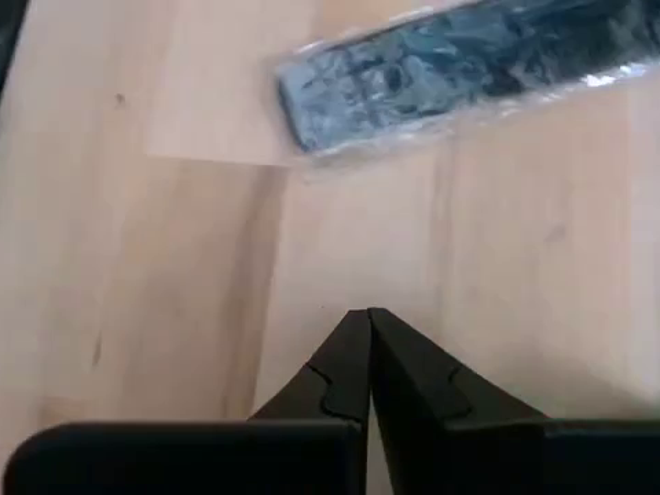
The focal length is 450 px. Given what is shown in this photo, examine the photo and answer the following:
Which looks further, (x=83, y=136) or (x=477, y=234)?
(x=83, y=136)

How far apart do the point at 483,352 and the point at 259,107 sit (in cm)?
10.2

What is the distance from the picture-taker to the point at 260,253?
136 mm

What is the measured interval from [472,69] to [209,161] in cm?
8.7

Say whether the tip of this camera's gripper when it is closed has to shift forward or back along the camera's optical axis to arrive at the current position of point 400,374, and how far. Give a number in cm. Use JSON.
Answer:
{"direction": "back", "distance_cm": 3.6}

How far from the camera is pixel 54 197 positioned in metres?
0.15

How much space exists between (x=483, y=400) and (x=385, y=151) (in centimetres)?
9.1

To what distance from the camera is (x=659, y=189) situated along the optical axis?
126mm

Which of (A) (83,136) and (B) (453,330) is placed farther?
(A) (83,136)

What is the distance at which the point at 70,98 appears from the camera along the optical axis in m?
0.15

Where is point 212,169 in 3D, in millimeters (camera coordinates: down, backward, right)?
(-25, -144, -38)

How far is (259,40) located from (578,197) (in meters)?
0.11

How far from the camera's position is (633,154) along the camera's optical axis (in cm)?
12.8

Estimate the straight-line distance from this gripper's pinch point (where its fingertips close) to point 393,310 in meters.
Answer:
0.02

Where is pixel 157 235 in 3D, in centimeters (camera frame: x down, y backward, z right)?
(-0.4, -14.1, -5.5)

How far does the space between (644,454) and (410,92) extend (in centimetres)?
12.2

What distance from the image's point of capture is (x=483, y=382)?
0.07 meters

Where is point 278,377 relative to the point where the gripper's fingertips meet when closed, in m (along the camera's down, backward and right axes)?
(0.019, -0.020, -0.026)

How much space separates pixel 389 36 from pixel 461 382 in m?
0.12

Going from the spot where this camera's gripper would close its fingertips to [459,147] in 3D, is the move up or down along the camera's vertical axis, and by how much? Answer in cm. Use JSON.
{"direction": "up", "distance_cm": 4.9}

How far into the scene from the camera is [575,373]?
118 mm

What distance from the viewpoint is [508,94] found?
0.440 ft

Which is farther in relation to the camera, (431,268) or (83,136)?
(83,136)

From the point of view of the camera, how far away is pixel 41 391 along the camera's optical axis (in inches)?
5.38

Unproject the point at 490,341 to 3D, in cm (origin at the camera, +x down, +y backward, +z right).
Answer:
(2.6, -12.2, 4.4)
